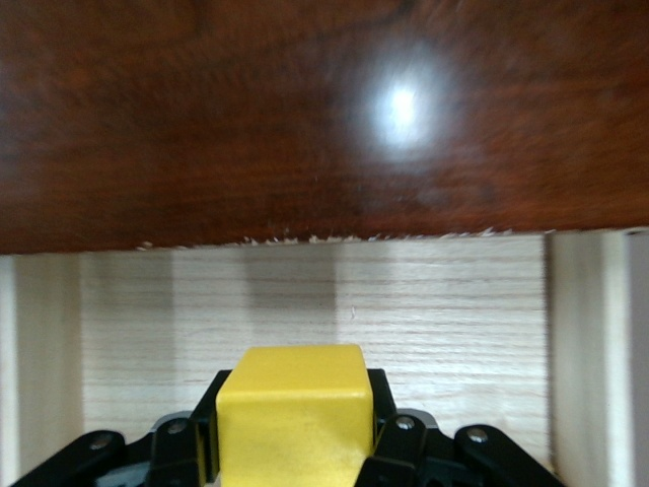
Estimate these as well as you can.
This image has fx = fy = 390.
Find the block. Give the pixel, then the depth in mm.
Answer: (293, 416), 122mm
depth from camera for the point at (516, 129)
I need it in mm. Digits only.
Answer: 152
